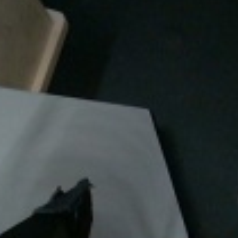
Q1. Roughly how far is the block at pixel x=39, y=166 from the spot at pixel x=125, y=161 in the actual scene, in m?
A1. approximately 0.051 meters

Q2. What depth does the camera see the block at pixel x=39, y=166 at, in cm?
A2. approximately 15.9 centimeters

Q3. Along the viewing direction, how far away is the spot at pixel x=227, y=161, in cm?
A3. approximately 21.9 centimeters

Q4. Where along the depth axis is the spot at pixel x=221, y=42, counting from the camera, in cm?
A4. approximately 24.3 centimeters

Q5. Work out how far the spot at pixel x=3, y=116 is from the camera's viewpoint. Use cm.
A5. approximately 16.0 centimeters

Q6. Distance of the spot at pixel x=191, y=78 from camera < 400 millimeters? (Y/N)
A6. Y

